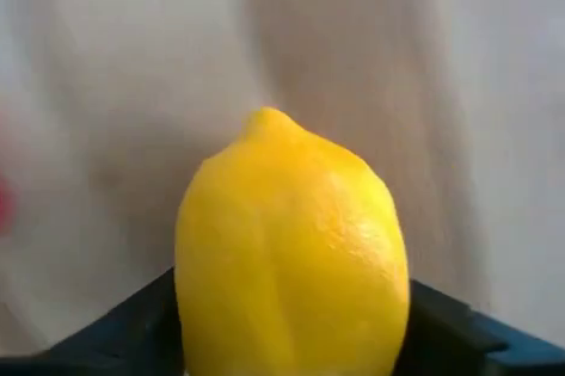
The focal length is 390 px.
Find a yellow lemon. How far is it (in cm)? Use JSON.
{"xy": [292, 271], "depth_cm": 6.9}
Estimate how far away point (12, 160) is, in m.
0.098
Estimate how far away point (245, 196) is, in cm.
7.1
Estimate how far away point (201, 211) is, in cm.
7.4
